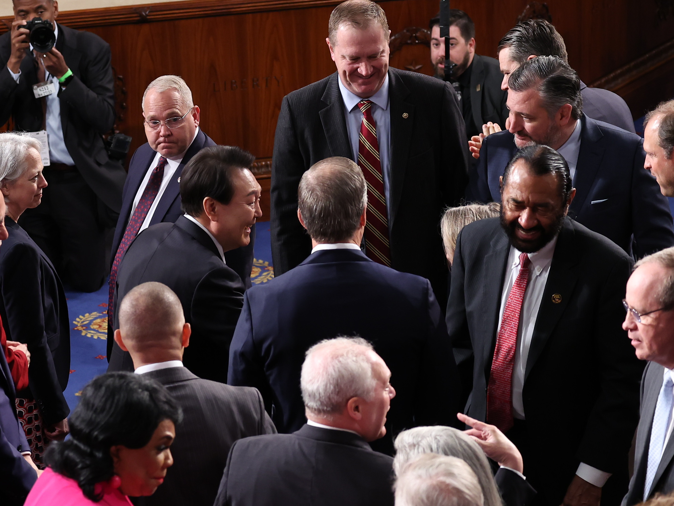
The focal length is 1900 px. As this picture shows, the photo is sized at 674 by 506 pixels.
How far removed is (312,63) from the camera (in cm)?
1198

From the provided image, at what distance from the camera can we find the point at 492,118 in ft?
33.5

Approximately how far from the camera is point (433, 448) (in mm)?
4041

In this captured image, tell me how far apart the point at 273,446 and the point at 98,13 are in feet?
24.7

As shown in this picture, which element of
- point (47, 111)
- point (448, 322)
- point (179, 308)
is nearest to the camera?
point (179, 308)

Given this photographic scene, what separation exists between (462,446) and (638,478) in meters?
0.97

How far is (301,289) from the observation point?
16.8 ft

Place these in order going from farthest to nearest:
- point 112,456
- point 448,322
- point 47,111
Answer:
point 47,111
point 448,322
point 112,456

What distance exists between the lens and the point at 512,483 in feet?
15.4

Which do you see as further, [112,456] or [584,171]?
[584,171]

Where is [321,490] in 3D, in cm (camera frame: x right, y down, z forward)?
(-3, 51, 411)

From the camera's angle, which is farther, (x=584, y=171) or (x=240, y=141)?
(x=240, y=141)

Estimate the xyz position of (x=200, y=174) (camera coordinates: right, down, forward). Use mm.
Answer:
(-444, -256, 6145)

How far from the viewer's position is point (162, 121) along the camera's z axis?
757 cm

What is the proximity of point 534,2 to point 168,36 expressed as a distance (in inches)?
98.9

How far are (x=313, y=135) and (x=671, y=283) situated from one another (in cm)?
271

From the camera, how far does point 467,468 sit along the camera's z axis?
3723mm

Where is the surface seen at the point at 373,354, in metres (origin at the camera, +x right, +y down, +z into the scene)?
(0.08, 0.23, 4.38)

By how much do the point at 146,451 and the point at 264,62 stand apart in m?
8.02

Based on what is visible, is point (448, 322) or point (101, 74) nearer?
point (448, 322)

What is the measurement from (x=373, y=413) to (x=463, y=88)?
6.26 metres

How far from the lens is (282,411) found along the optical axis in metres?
5.29

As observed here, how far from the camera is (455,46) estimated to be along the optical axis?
10.3m
